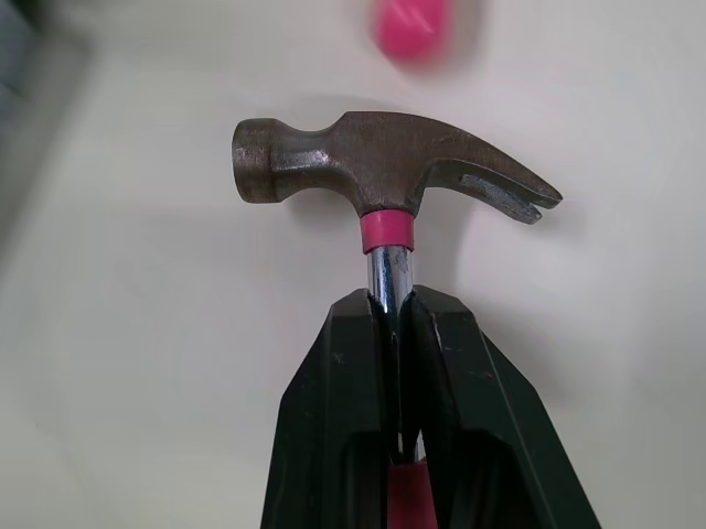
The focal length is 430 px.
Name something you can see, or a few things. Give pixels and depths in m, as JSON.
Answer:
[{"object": "hammer", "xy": [386, 165], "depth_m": 0.098}]

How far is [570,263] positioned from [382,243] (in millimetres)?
52

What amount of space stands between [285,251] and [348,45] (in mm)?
66

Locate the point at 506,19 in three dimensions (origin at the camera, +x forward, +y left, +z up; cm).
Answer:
(12.3, -4.4, 7.2)

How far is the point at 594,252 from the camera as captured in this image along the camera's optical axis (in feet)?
0.363

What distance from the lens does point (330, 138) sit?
0.327ft

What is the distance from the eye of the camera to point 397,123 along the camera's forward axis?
10.0 cm

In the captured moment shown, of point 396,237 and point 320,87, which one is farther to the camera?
point 320,87

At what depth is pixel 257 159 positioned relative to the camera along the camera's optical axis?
9.9cm

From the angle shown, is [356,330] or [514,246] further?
[514,246]

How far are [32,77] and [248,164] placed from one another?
0.271 feet

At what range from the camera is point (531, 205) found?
0.359ft

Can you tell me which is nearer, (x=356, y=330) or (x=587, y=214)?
(x=356, y=330)

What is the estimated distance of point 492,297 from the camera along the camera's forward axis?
0.366 feet

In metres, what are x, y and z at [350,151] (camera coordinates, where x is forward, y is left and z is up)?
(0.099, 0.001, 0.027)

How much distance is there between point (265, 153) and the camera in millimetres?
100

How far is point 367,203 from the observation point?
97 millimetres

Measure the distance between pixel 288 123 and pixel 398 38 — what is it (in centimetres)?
3.8
